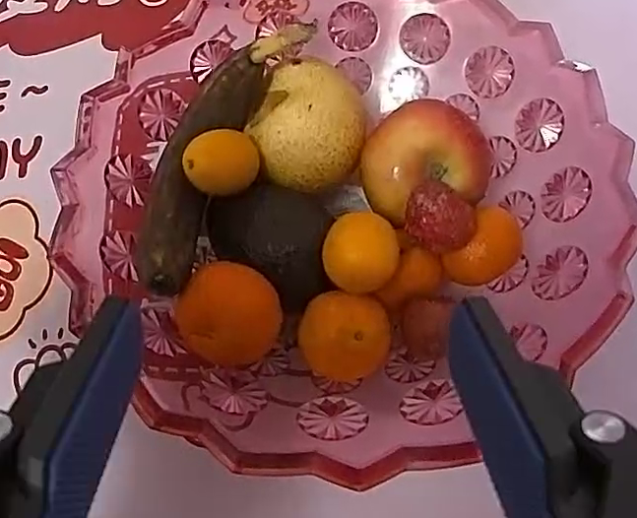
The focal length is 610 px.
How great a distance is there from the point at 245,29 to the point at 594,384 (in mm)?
274

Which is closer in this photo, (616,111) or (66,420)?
(66,420)

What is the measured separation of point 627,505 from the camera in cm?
6.7

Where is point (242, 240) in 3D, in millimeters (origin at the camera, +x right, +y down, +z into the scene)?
(-34, -8, 271)

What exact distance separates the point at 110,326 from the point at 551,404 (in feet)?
0.25

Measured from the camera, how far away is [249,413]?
0.785ft

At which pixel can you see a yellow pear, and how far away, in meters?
(308, 128), 0.276 meters

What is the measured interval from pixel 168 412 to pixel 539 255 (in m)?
0.18

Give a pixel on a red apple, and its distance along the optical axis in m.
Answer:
(426, 158), 0.272 m

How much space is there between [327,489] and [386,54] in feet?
0.79

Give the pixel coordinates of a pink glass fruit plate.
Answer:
(579, 153)

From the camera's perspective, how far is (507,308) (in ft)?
0.89

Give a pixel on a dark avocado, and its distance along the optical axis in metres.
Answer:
(274, 236), 0.268 metres

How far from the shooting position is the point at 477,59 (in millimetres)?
316

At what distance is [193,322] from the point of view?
24.3 cm

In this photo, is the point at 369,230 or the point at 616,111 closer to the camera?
the point at 369,230

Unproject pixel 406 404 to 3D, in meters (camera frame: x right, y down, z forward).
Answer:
(0.037, 0.062, 0.249)

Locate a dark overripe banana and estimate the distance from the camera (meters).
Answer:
(173, 221), 0.261 meters

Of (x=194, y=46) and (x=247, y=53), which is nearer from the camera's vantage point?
(x=247, y=53)

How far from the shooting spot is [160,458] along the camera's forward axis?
28.3 cm

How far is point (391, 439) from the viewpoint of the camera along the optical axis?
0.23 metres

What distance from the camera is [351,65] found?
1.110ft
